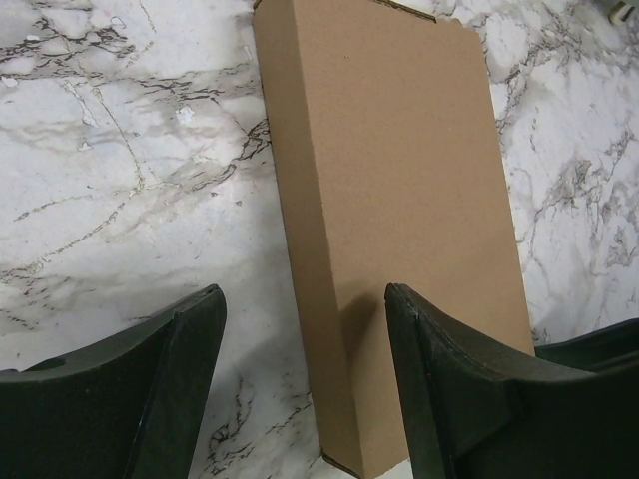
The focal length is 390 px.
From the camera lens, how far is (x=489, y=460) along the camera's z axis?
0.213 ft

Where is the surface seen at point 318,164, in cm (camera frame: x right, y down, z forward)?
(-0.2, -3.0, 14.7)

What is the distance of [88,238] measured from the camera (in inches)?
5.12

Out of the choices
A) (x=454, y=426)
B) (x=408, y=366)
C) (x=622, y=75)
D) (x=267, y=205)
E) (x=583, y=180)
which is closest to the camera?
(x=454, y=426)

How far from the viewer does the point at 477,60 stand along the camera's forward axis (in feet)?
0.718

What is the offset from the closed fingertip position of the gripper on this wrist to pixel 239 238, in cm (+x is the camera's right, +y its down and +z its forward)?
(-2.7, -2.1, 1.2)

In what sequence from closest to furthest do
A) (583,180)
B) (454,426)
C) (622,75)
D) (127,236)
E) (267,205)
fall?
1. (454,426)
2. (127,236)
3. (267,205)
4. (583,180)
5. (622,75)

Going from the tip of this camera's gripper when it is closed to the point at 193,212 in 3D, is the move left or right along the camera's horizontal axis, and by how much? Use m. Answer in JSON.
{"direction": "left", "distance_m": 0.043}

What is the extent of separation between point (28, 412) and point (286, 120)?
13.3 centimetres

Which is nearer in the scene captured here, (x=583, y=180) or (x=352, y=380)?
(x=352, y=380)

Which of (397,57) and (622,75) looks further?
(622,75)

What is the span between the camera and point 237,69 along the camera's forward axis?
0.169 metres

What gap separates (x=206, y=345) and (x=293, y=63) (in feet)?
0.359

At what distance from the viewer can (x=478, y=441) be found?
65mm

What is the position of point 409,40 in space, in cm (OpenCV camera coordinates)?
(4.1, -9.8, 18.6)

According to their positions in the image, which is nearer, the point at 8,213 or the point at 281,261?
the point at 8,213

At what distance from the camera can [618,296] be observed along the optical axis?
375 mm

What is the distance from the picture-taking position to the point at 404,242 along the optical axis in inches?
6.62

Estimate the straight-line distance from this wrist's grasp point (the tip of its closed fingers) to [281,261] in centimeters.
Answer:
2.6

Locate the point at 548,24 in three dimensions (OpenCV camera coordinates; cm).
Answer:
(20.9, -20.4, 35.8)

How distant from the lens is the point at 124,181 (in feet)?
0.455

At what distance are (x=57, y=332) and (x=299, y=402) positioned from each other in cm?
9.5

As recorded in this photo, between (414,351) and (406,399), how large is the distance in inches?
0.77

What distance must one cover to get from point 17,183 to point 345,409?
0.136 m

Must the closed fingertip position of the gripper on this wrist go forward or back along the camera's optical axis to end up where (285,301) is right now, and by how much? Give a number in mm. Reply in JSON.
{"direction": "forward", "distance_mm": 20}

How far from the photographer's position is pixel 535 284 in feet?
0.950

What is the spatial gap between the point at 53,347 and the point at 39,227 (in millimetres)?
38
